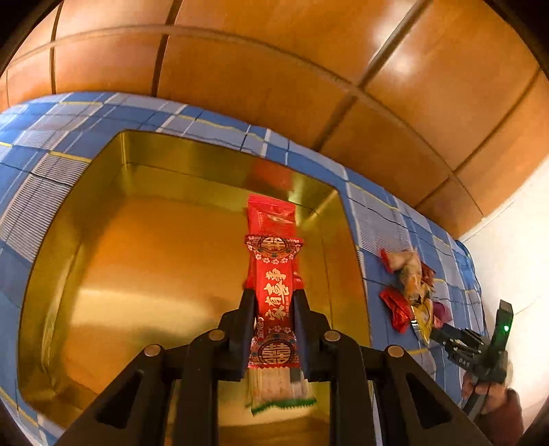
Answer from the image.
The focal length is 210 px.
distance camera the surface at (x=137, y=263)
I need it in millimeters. 163 mm from the camera.
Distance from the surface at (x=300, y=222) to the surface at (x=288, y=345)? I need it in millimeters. About 187 mm, straight-line.
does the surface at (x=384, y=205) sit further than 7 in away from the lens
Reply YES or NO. YES
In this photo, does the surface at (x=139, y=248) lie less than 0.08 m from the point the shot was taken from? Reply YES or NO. NO
